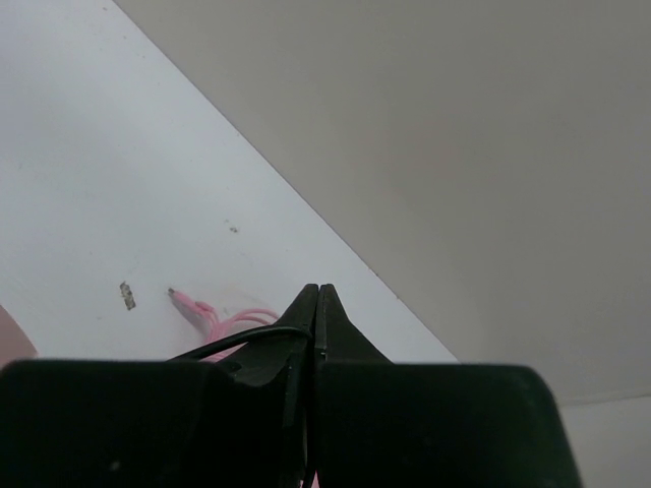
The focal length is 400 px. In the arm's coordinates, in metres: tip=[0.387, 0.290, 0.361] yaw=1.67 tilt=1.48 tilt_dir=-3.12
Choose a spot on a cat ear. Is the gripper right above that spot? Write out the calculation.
Cat ear: at (16, 346)
Where the gripper would land: (118, 417)
Gap right in the picture ≈ -0.100 m
Gap up in the picture ≈ 0.049 m
Picture right, in the arm's axes = (cos(yaw), sin(yaw)) = (cos(1.67), sin(1.67)) = (-0.099, 0.995)
Picture up, in the arm's axes = (-sin(yaw), cos(yaw)) = (-0.995, -0.099)
Move = gap right * picture right + gap up * picture up = -0.100 * (-0.099, 0.995) + 0.049 * (-0.995, -0.099) = (-0.039, -0.104) m
New position = tip + move = (0.387, 0.290) + (-0.039, -0.104) = (0.348, 0.186) m
Length of the move = sqrt((-0.039)^2 + (-0.104)^2) = 0.111 m
Lined up (within 0.02 m)? 0.111 >= 0.02, so no
